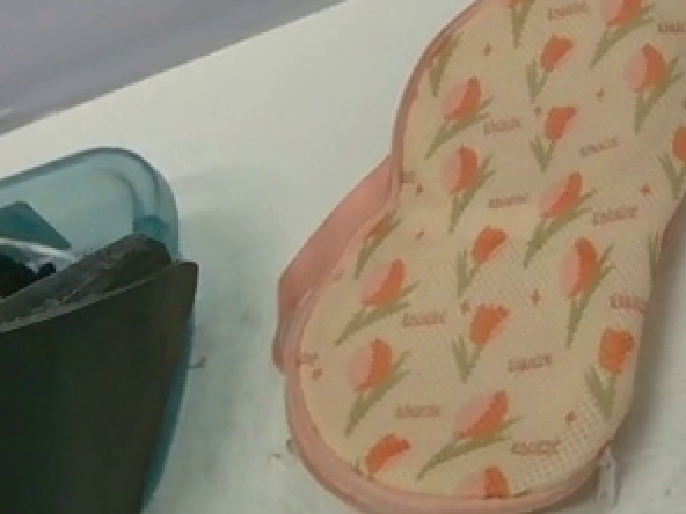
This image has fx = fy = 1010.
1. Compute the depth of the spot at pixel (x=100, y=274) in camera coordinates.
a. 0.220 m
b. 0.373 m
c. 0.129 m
c. 0.129 m
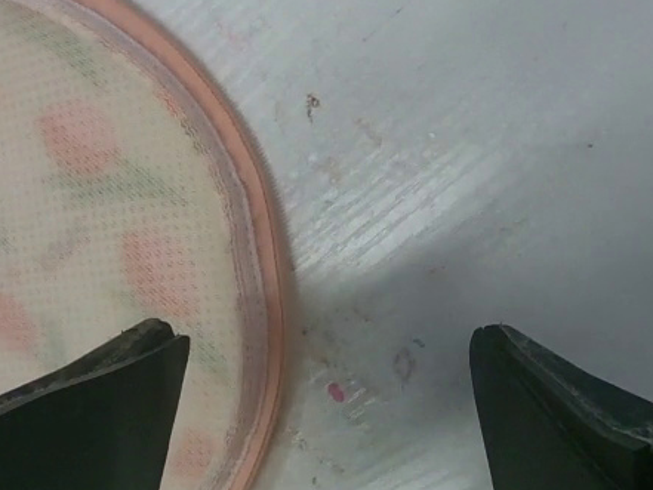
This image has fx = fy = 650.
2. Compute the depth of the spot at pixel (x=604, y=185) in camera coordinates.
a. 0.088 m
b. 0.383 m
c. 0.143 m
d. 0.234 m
c. 0.143 m
